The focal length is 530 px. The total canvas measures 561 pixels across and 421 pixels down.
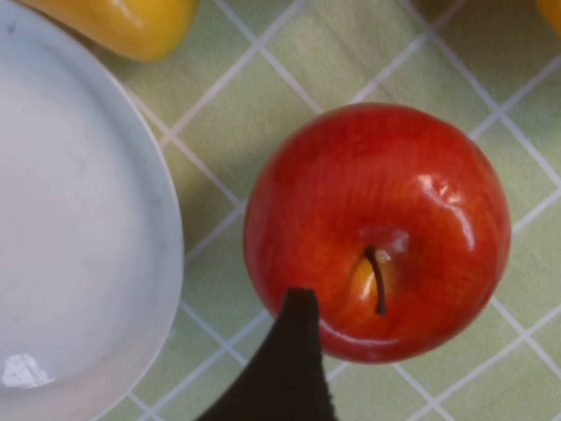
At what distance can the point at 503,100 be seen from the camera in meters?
0.20

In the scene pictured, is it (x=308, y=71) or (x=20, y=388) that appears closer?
(x=308, y=71)

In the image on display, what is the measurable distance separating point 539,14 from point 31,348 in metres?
0.24

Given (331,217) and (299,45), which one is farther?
(299,45)

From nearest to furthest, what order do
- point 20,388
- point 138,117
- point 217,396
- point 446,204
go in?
point 217,396
point 446,204
point 138,117
point 20,388

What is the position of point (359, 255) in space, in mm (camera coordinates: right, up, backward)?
(22, -9, -144)

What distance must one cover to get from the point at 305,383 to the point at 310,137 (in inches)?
3.55

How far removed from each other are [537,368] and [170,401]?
0.516 feet

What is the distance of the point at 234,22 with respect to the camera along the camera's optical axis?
7.62 inches

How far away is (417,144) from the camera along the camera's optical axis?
0.14 m

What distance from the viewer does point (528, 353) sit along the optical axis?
222 millimetres

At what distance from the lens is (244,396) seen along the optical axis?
0.221 feet

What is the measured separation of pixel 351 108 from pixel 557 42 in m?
0.09

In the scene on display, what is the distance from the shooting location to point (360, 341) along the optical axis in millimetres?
150

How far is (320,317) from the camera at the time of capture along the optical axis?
148mm

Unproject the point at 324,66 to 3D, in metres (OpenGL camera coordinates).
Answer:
(0.017, 0.057, -0.196)

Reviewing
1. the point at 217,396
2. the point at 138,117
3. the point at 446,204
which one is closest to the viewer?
the point at 217,396

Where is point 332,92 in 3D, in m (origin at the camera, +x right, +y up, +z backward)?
(0.020, 0.048, -0.198)

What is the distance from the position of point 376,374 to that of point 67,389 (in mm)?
132

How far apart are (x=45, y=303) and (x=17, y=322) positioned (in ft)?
0.05

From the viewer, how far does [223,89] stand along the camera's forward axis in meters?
0.20

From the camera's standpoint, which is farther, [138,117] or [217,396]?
[138,117]

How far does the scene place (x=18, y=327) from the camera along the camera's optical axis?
8.97 inches
